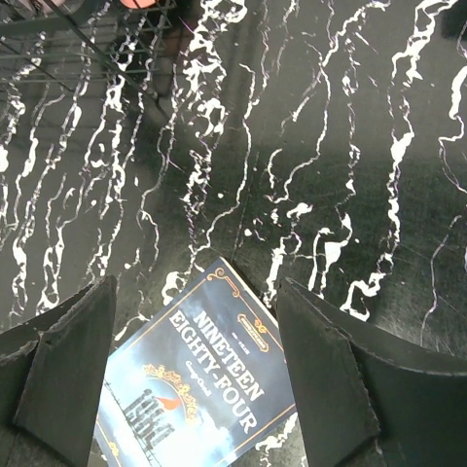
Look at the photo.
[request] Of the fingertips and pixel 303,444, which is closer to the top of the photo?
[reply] The fingertips.
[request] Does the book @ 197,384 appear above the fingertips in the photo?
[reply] No.
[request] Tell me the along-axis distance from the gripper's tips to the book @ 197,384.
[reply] About 0.039 meters.
